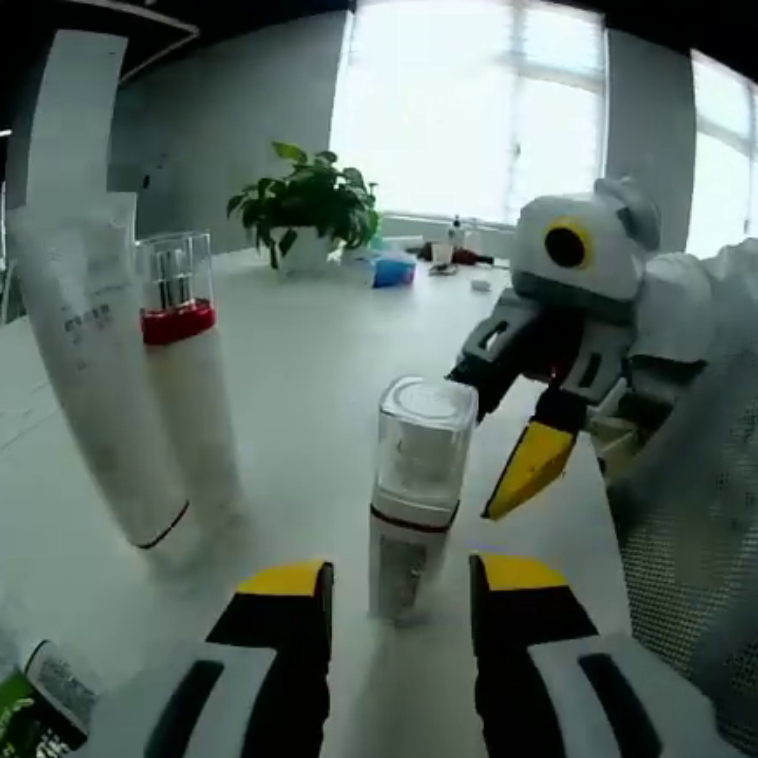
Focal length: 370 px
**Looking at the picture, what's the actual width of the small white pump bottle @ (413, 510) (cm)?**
about 2.7 centimeters

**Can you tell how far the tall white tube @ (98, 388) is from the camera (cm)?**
about 10.4 centimeters

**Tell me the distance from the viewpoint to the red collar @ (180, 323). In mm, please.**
about 142 millimeters

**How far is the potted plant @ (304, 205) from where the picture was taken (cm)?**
about 78.5 centimeters

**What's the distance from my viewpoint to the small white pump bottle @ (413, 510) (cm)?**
about 10.9 centimeters

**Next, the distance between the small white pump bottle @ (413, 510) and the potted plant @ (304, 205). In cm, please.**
about 85.9 centimeters

